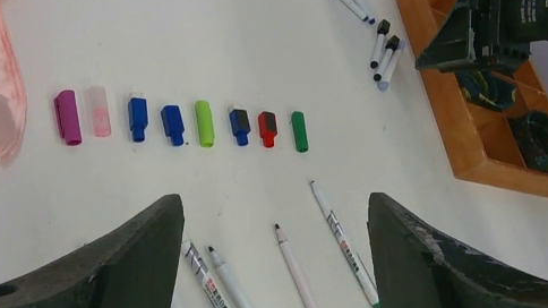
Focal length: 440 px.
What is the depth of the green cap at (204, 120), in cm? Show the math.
True size: about 4.4 cm
Edges: (202, 99), (208, 147)
Apparent size = sqrt((208 - 202)^2 + (147 - 99)^2) = 48 px
Depth = focal length * true size / apparent size = 440 * 4.4 / 48 = 40.3 cm
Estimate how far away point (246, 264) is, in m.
0.345
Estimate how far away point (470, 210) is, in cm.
54.5
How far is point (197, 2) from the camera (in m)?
0.456
